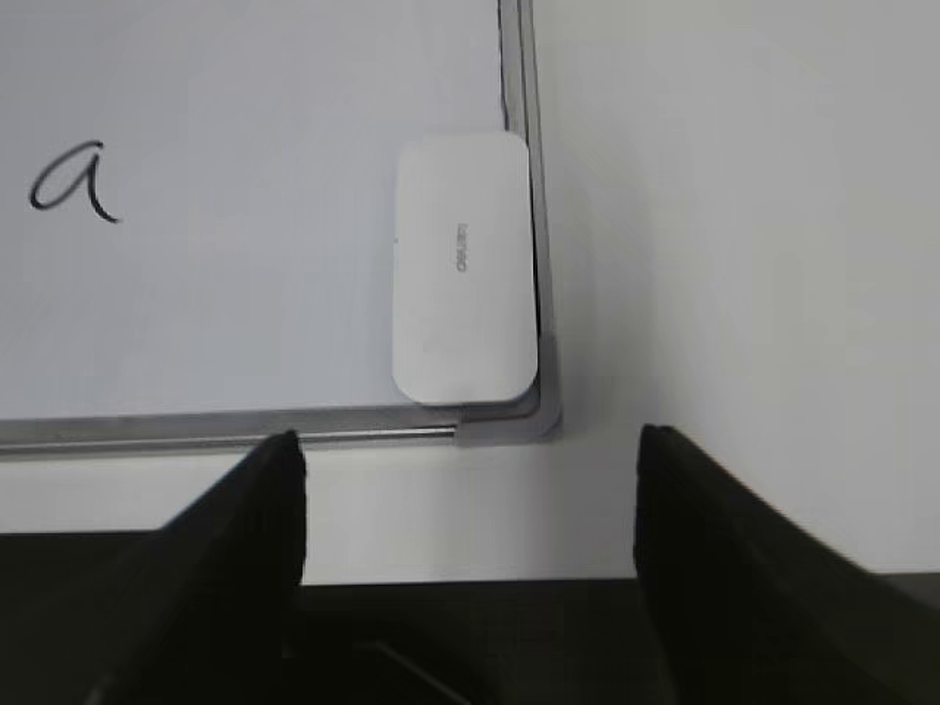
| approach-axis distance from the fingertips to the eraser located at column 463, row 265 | 205 mm |
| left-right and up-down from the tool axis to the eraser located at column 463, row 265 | right by 2 mm, down by 35 mm |
